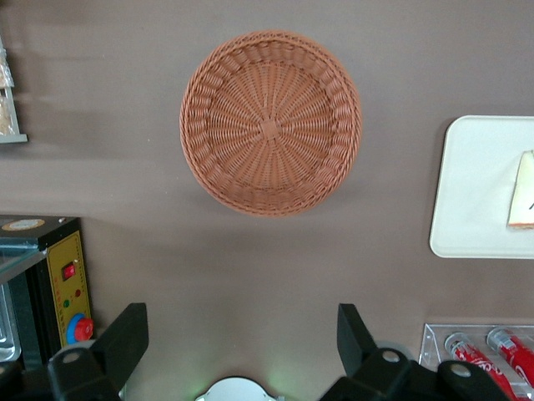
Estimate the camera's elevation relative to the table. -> 59.2 centimeters.
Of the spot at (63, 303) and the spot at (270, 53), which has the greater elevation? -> The spot at (63, 303).
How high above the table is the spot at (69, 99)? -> 0.0 centimeters.
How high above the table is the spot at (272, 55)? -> 2.7 centimeters.
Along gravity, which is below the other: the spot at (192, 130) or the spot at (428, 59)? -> The spot at (428, 59).
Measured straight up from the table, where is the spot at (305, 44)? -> 5.7 centimeters.
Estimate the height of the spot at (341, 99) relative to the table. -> 3.6 centimeters.
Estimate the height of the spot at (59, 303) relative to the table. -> 10.3 centimeters.
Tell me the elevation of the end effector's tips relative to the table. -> 44.8 centimeters.
